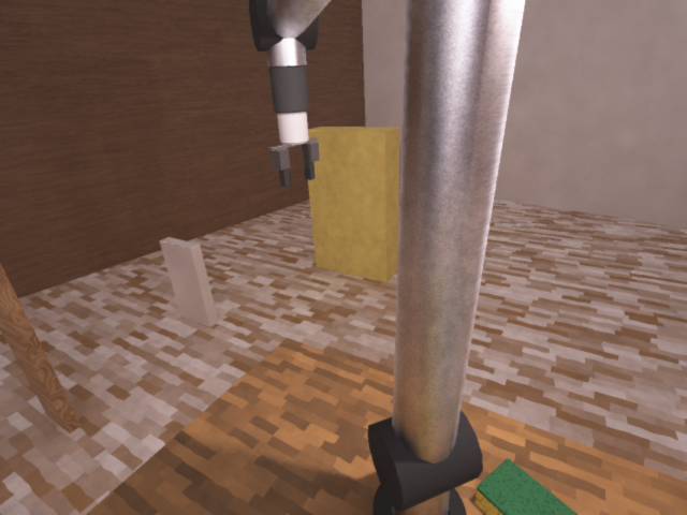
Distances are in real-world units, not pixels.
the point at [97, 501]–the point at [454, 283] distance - 145.5 centimeters
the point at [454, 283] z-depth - 28.7 centimeters
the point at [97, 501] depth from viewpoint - 117.9 centimeters
